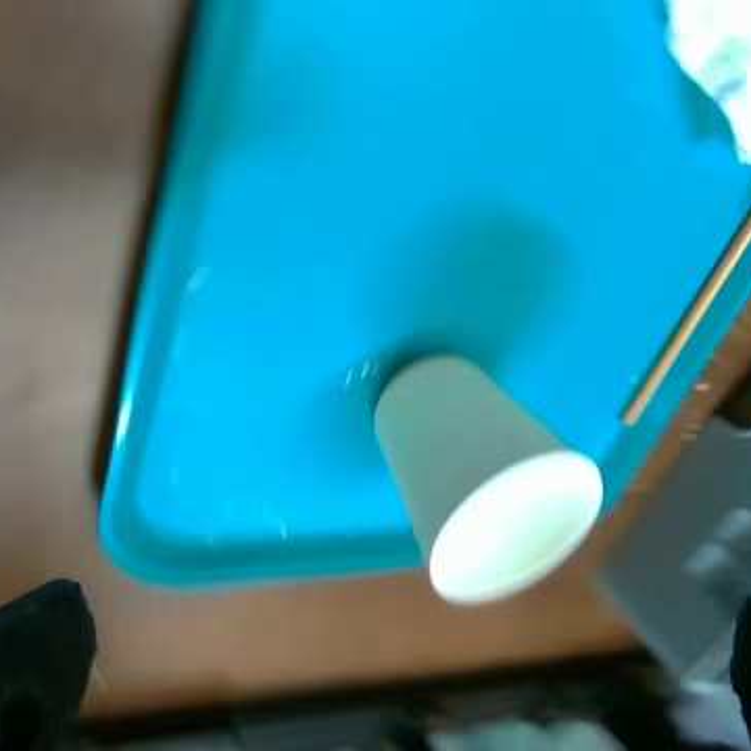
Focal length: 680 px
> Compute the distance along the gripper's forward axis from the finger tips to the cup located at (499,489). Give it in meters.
0.127 m.
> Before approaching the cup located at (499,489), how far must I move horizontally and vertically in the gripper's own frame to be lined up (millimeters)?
Right by 30 mm, down by 69 mm.
